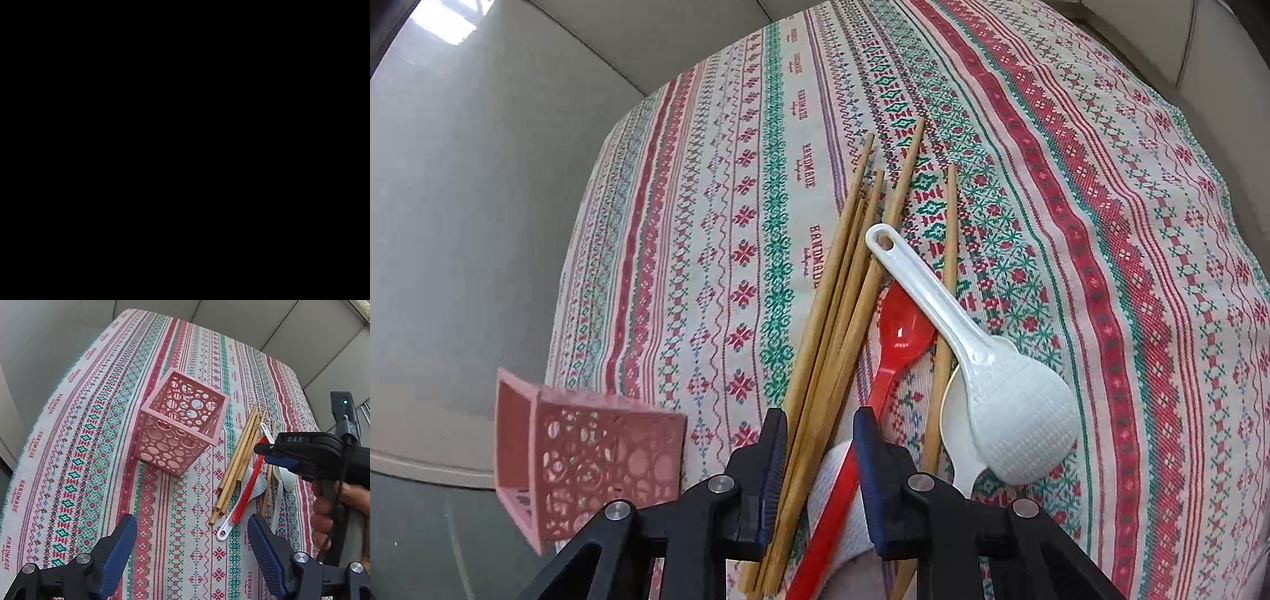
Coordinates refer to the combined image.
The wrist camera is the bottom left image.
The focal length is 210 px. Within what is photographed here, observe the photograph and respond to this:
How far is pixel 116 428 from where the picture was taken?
277 mm

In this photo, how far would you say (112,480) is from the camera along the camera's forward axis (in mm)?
240

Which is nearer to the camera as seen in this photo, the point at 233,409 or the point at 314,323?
the point at 233,409

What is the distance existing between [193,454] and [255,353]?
20.57 inches

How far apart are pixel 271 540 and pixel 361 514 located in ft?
0.475

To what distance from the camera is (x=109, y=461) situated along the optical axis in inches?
9.85

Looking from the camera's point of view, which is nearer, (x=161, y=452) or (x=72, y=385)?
(x=161, y=452)

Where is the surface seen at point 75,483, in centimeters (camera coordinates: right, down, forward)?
(-13.3, 3.8, 22.1)

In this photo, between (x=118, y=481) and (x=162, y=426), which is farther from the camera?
(x=118, y=481)

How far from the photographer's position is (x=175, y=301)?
31.27 inches

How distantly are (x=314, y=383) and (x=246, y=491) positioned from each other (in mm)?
1149

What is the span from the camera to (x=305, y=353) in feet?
3.007

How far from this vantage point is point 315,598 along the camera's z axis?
4.3 centimetres

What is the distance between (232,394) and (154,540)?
1.072 feet

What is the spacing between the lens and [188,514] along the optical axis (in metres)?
0.252

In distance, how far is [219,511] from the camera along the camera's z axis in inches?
10.34

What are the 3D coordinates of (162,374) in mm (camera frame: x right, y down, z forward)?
(-44, -147, 373)
